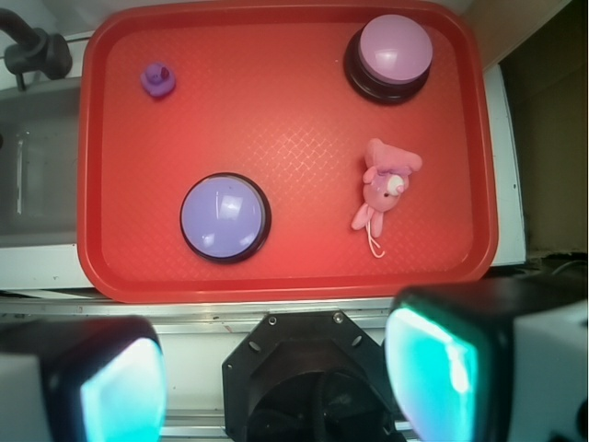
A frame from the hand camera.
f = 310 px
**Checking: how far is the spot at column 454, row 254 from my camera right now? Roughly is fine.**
30 cm

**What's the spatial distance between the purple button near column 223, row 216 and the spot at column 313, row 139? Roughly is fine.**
12 cm

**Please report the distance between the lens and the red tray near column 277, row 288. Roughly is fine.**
28 cm

